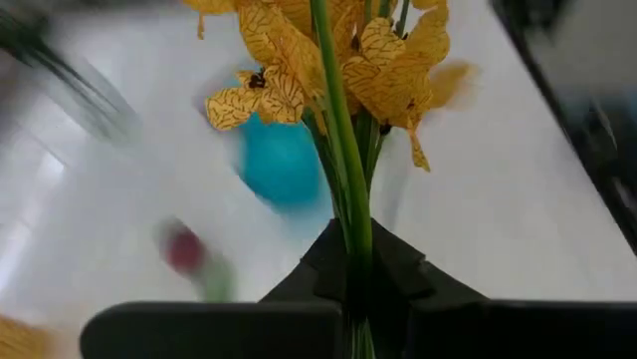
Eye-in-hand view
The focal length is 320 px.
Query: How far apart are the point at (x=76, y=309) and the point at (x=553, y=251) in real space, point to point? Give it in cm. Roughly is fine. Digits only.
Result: 44
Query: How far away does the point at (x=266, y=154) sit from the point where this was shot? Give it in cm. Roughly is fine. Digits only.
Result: 24
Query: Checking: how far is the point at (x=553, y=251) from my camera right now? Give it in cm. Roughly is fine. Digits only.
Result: 27
